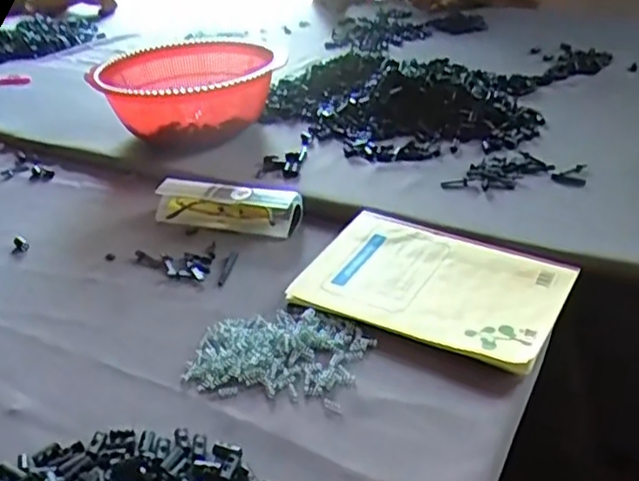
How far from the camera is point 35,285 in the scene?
2.052ft

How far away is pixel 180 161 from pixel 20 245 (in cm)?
22.0

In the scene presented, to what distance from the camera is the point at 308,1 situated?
58.64 inches

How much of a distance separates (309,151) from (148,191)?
0.199 meters

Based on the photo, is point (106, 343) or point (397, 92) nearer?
point (106, 343)

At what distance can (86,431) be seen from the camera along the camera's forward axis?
45.5 centimetres

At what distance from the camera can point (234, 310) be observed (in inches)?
22.24

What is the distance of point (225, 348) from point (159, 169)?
373 mm

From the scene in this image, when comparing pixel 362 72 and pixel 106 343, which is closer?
pixel 106 343

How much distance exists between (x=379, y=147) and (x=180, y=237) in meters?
0.267

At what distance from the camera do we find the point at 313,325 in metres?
0.528

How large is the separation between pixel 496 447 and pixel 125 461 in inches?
9.26

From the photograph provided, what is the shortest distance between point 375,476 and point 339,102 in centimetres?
60.9

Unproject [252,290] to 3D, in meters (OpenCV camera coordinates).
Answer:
(-0.060, 0.044, 0.587)

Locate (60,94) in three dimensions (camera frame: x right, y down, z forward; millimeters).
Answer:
(-428, -240, 1088)

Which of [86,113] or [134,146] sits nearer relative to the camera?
[134,146]

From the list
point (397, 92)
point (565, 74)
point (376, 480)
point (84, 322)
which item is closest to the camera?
point (376, 480)

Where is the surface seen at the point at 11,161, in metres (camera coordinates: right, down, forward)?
(-0.420, -0.108, 0.898)

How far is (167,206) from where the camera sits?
71.1 cm

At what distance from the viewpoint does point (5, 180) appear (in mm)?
845

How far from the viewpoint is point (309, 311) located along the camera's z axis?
1.779ft

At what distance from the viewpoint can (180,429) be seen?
445mm

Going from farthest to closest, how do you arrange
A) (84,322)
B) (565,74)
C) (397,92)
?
(565,74) > (397,92) > (84,322)
